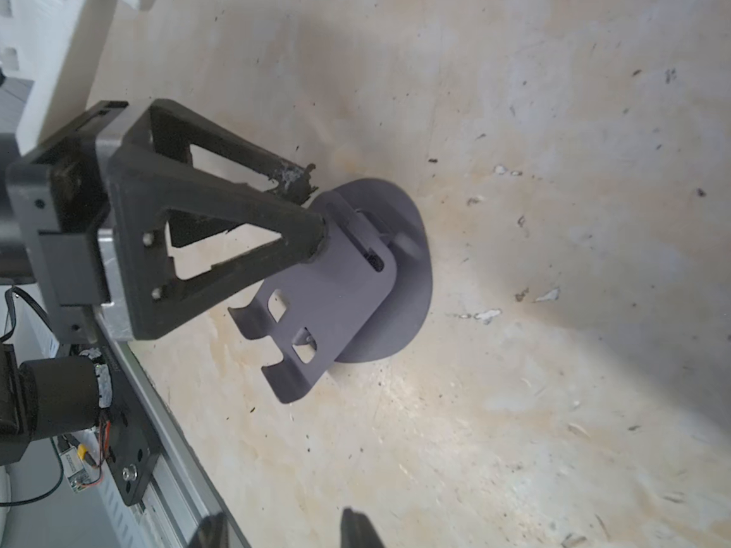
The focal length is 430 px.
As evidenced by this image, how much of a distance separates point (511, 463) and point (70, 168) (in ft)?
0.596

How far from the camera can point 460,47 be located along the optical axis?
7.18 inches

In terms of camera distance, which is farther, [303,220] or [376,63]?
[376,63]

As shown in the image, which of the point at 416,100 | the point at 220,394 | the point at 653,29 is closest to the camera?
the point at 653,29

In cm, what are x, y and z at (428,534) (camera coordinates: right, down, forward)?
(2.5, 10.3, 18.7)

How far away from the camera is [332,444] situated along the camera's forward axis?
0.214 meters

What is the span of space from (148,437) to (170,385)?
41 mm

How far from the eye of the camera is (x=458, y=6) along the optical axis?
18.3cm

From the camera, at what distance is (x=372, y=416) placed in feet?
0.663

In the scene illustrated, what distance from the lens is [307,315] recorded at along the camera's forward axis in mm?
203

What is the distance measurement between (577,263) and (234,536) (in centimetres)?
24.0

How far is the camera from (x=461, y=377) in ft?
0.592

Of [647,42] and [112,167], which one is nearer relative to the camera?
[112,167]

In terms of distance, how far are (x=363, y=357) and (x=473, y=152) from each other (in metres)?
0.096

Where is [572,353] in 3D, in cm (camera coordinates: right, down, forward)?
(6.8, 2.6, 16.0)

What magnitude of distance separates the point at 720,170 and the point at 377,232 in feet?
0.344

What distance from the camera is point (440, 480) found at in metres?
0.184

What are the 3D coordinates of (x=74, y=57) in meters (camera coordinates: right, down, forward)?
(-0.091, -0.063, 0.119)

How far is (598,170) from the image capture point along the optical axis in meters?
0.158

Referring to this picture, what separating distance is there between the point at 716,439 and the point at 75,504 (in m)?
0.489

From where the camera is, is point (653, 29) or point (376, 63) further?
point (376, 63)

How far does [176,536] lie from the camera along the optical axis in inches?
11.23

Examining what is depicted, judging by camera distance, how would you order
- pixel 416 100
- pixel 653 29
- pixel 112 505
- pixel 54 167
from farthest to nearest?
pixel 112 505 > pixel 416 100 > pixel 653 29 > pixel 54 167
